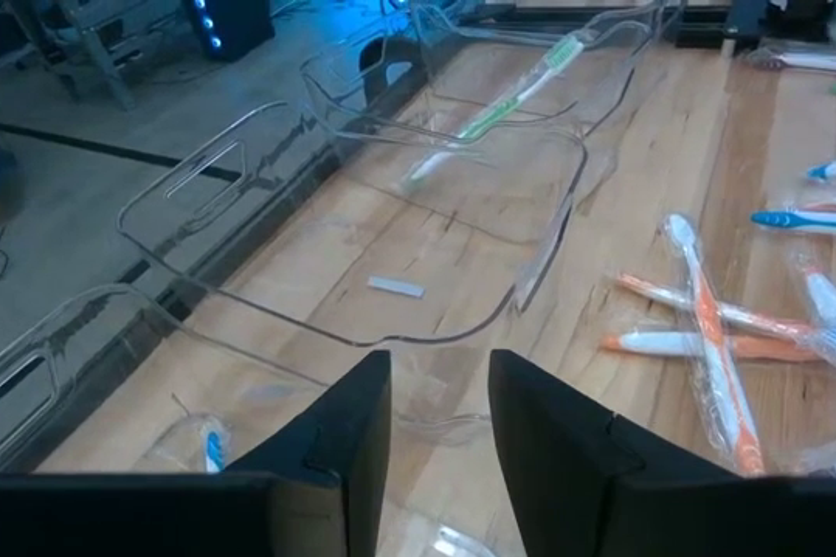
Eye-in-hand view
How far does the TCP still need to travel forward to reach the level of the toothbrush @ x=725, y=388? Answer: 5.1 inches
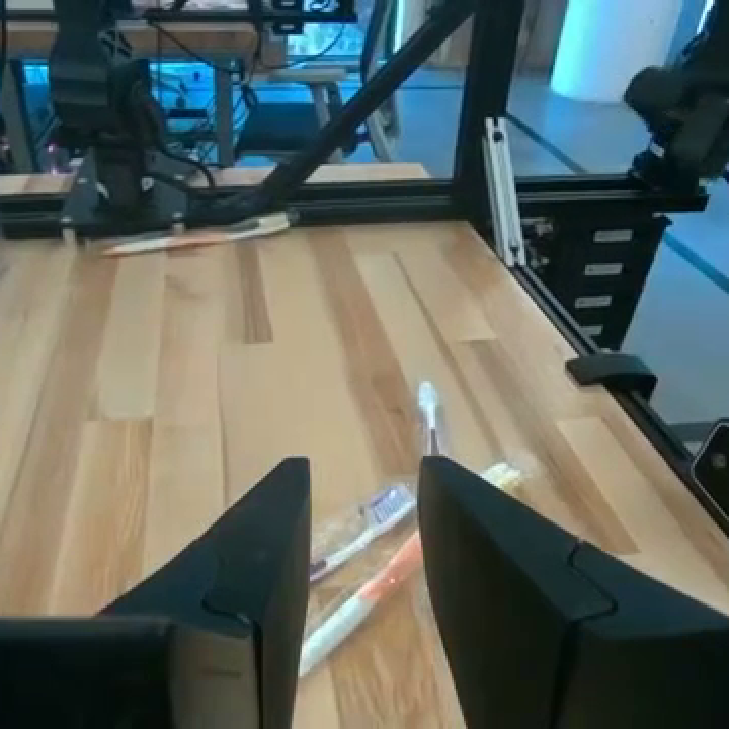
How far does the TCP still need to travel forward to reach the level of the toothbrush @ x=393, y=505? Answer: 8.9 inches
